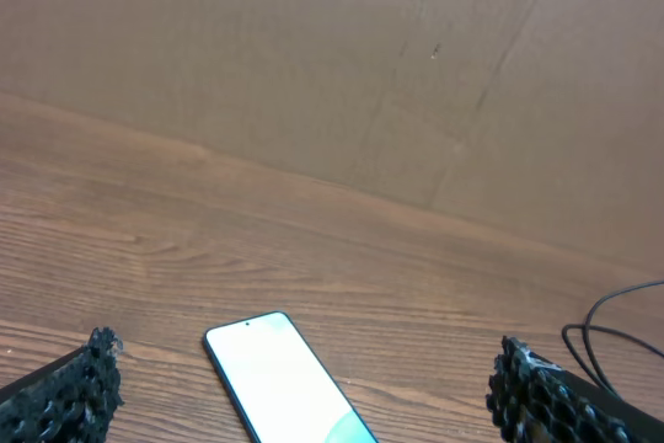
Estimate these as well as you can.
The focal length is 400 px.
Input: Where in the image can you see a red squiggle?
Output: This photo doesn't show any red squiggle.
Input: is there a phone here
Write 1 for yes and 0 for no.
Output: 1
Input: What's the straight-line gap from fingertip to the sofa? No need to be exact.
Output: I don't see a sofa.
